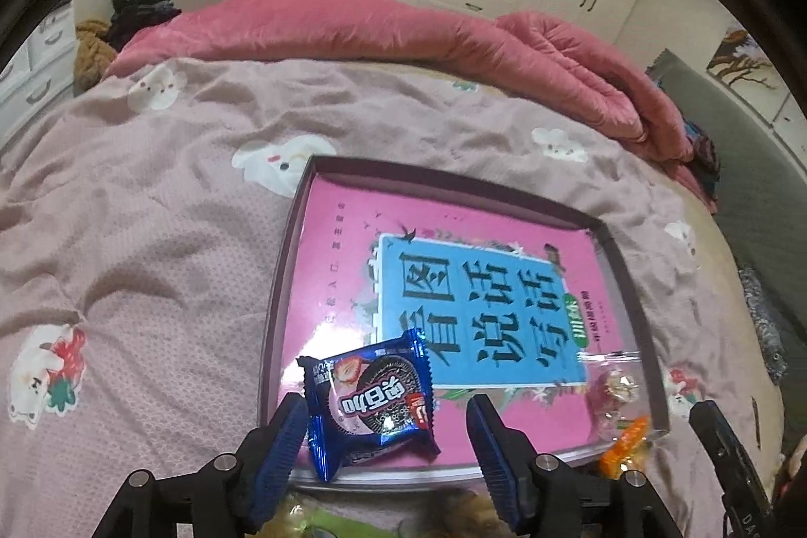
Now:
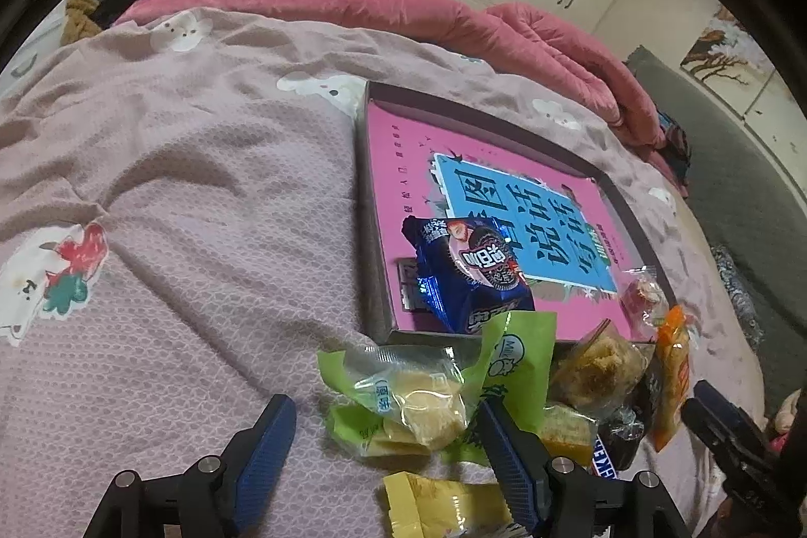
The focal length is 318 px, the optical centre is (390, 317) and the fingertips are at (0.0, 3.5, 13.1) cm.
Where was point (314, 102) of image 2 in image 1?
[248, 195]
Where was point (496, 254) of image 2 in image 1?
[393, 388]
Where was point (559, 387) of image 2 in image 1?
[444, 520]
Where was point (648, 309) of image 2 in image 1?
[612, 410]
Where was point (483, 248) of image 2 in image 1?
[375, 386]
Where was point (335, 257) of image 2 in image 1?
[250, 380]
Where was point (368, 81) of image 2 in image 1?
[314, 153]
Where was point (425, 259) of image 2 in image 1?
[316, 400]
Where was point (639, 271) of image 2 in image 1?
[616, 358]
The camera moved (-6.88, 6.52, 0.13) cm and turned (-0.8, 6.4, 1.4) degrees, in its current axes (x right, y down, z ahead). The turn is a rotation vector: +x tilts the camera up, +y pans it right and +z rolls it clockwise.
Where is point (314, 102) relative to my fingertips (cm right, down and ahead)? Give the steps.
Match in image 1: (248, 195)
Lens distortion: noticeable, but triangulation still works here
Without the rotation = (248, 195) rotated by (0.8, -6.4, -1.4) degrees = (199, 187)
Parallax in x = 199 − 314 = -115 px
Pixels from centre = 199 − 390 = -191 px
Depth = (focal length × move right − pixels from centre × move ahead) / parallax = (318 × (-6.88) − (-191) × 0.13) / (-115) = (-2187.84 − (-24.83)) / (-115) = -2163.01 / (-115) = 18.8 cm
Right of the camera ≈ -5.5 cm
Down from the camera ≈ -15.5 cm
From the fingertips = (right, down, depth) − fingertips = (-5.5, -15.5, 18.8) − (0.0, 3.5, 13.1) = (-5.5, -19.0, 5.7) cm
Is that point where the fingertips would close? no
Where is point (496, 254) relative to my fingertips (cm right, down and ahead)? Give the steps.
Match in image 1: (393, 388)
Lens distortion: small
Without the rotation = (393, 388) rotated by (0.8, -6.4, -1.4) degrees = (359, 384)
Parallax in x = 359 − 496 = -137 px
Pixels from centre = 359 − 390 = -31 px
Depth = (focal length × move right − pixels from centre × move ahead) / parallax = (318 × (-6.88) − (-31) × 0.13) / (-137) = (-2187.84 − (-4.03)) / (-137) = -2183.81 / (-137) = 15.9 cm
Right of the camera ≈ 5.6 cm
Down from the camera ≈ -3.3 cm
From the fingertips = (right, down, depth) − fingertips = (5.6, -3.3, 15.9) − (0.0, 3.5, 13.1) = (5.6, -6.8, 2.8) cm
Is that point where the fingertips would close? no
